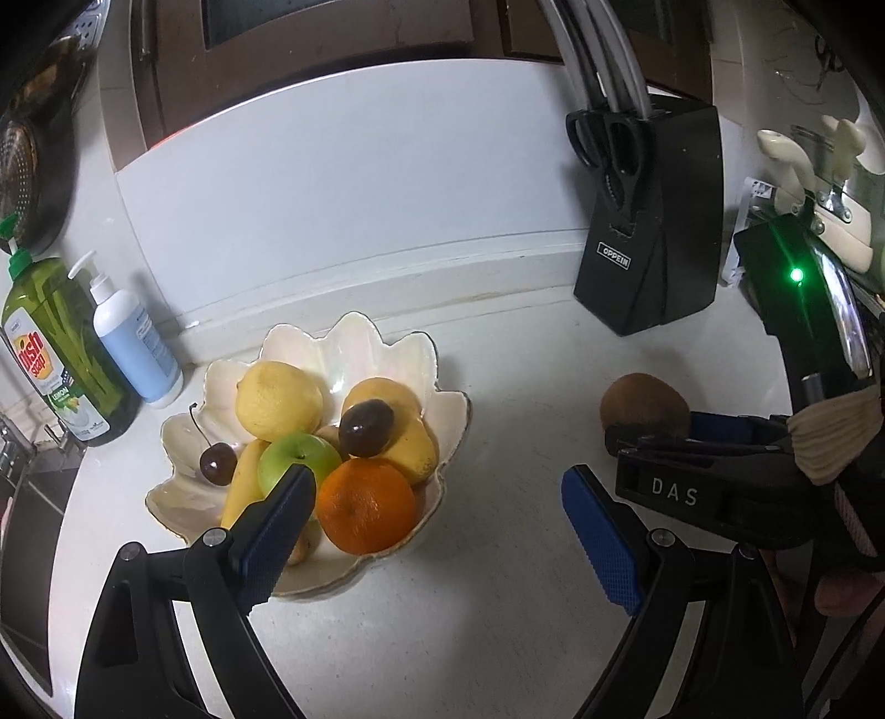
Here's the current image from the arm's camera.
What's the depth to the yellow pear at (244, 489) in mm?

Around 166 mm.

